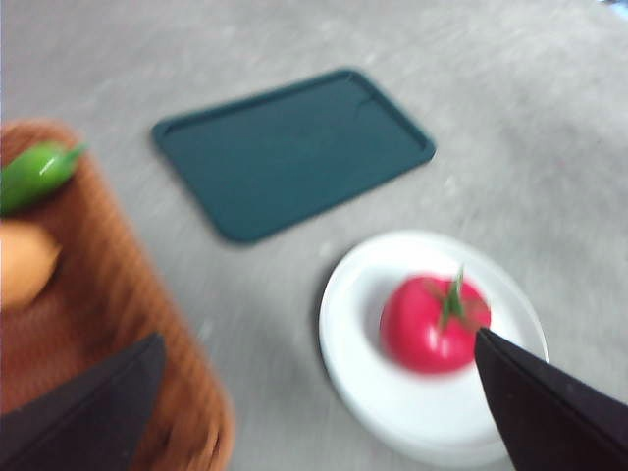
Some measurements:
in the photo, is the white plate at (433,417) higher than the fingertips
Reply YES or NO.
NO
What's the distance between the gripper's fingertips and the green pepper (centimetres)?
27 centimetres
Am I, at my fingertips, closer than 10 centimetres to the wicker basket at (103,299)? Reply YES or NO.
NO
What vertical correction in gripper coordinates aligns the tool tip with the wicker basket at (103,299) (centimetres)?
down by 8 centimetres
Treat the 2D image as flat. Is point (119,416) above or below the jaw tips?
below
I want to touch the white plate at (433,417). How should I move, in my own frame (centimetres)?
right by 8 centimetres; down by 17 centimetres; forward by 16 centimetres
